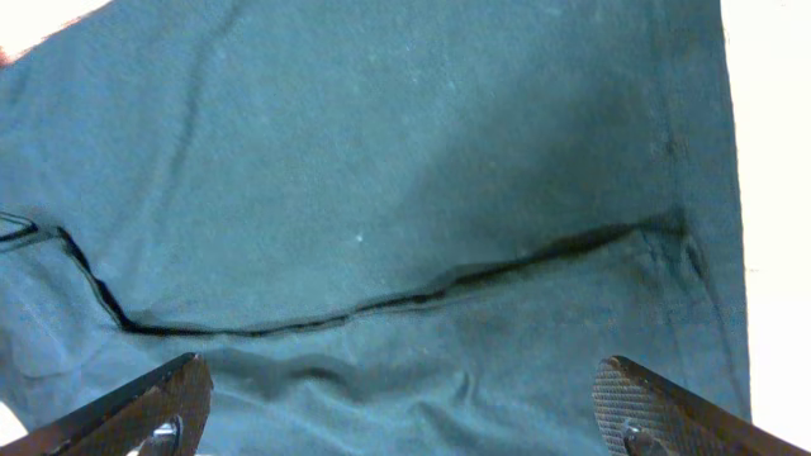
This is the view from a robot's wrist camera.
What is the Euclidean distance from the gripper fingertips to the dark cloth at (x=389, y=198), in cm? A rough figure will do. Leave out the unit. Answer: 13
